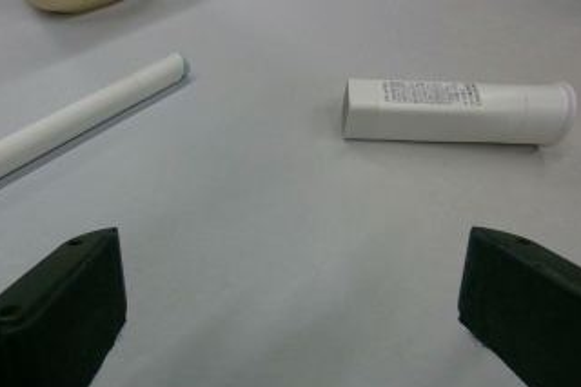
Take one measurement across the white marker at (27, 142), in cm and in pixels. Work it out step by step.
True size ~ 1.3 cm
Edge pixels: (22, 131), (35, 158)
Apparent size = sqrt((35 - 22)**2 + (158 - 131)**2) = 30 px
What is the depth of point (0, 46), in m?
0.22
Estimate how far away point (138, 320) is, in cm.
13.1
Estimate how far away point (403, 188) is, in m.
0.16
